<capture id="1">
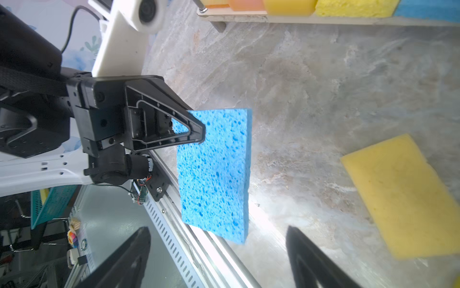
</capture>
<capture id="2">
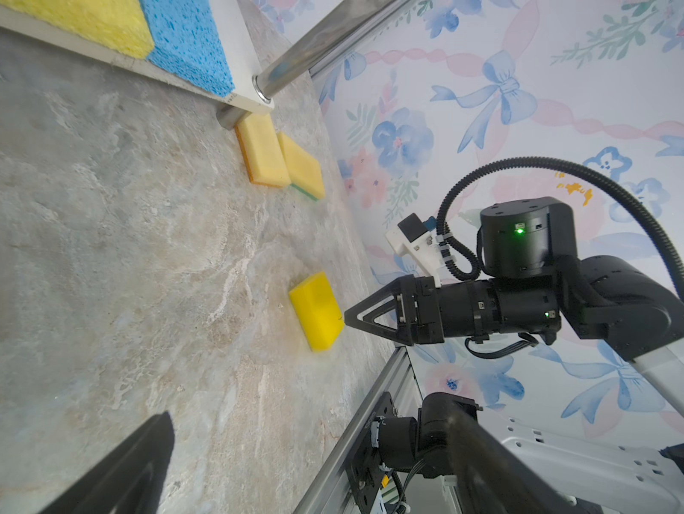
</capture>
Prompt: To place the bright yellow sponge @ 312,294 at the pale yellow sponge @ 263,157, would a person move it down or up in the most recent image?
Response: up

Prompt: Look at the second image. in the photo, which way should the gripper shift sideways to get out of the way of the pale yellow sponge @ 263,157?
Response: right

